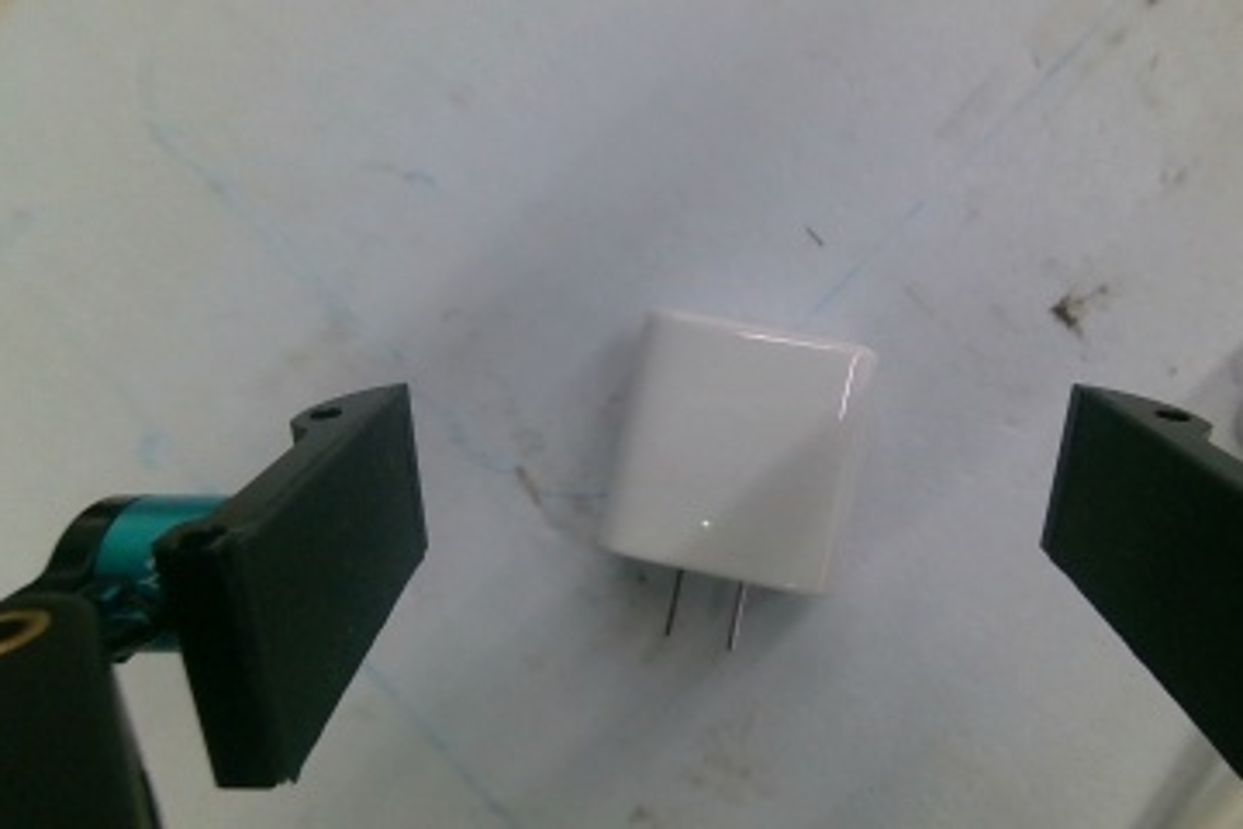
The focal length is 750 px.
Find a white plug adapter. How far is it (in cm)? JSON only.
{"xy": [737, 454], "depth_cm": 14.4}
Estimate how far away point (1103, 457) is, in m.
0.095
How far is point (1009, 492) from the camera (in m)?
0.163
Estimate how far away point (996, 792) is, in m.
0.158
